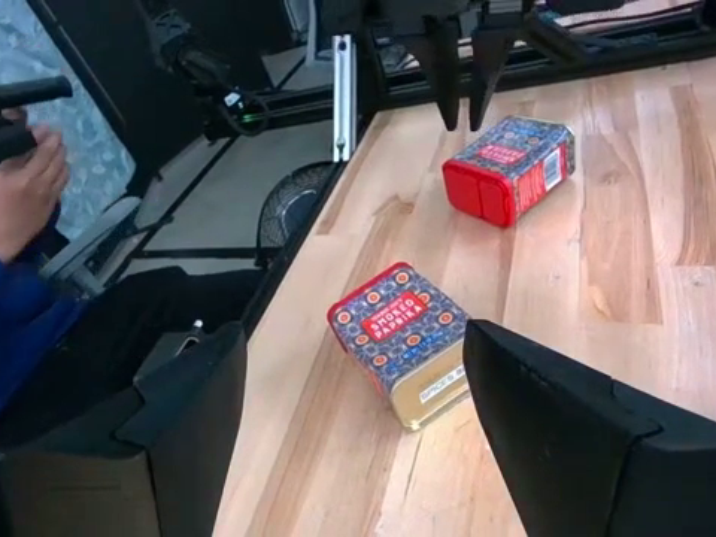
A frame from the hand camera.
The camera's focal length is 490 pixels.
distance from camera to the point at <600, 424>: 71 mm.
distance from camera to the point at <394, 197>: 465 mm.
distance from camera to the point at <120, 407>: 66 mm.
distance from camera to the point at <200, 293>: 710 mm.
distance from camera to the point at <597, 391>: 77 mm.
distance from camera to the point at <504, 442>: 99 mm.
